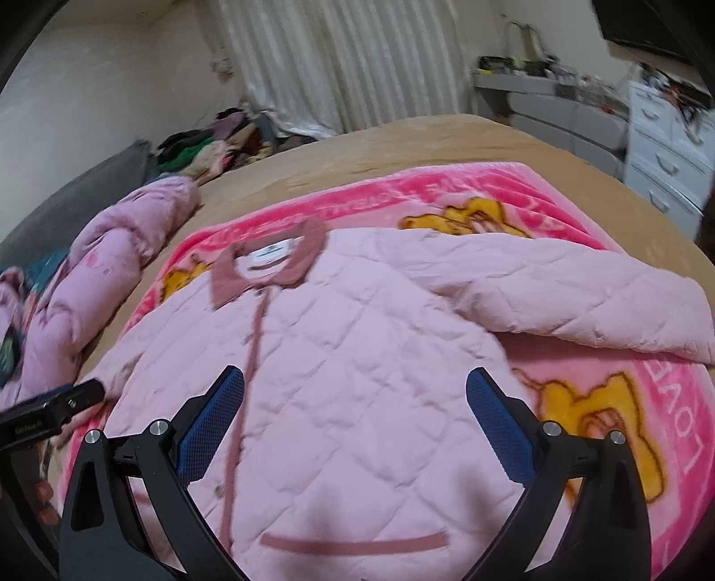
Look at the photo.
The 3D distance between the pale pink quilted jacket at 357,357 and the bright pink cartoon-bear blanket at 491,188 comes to 17.2 in.
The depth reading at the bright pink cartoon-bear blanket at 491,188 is 18.7 in.
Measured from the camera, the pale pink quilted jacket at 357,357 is 10.8 in away.
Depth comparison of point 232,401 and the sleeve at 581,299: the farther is the sleeve at 581,299.
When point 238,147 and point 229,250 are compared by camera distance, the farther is point 238,147.
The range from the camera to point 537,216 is 14.5 in.
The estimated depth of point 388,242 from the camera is 16.0 in.
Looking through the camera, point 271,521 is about 6.3 in away.
